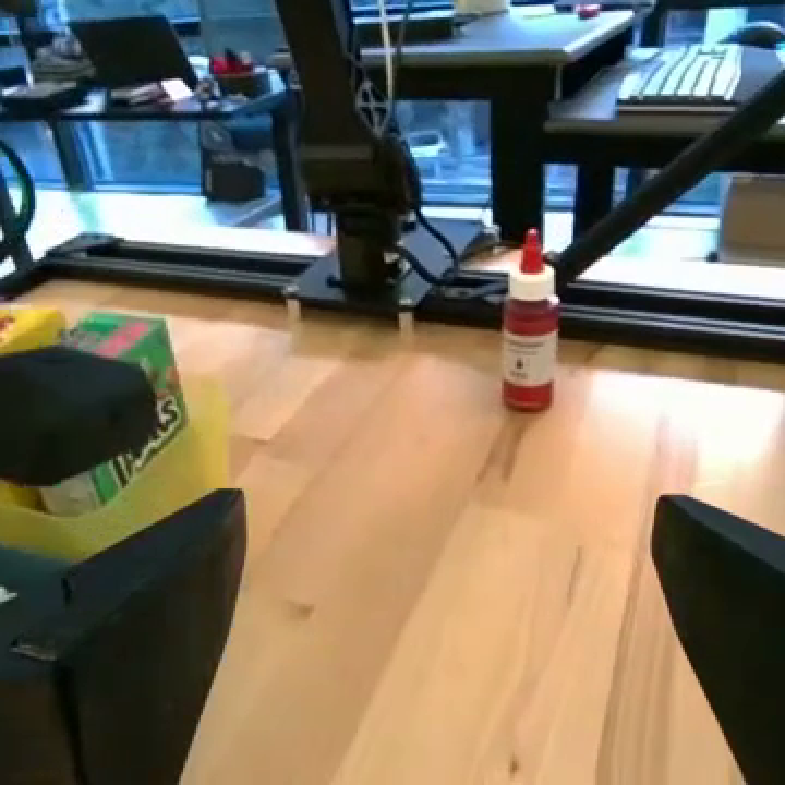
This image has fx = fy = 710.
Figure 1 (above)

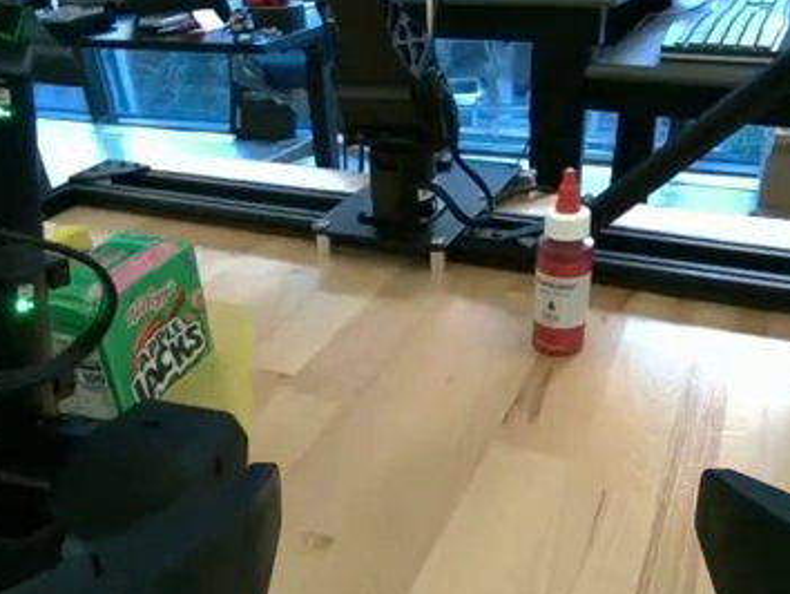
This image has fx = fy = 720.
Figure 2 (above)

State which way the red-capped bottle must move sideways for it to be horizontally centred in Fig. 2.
left

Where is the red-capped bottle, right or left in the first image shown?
right

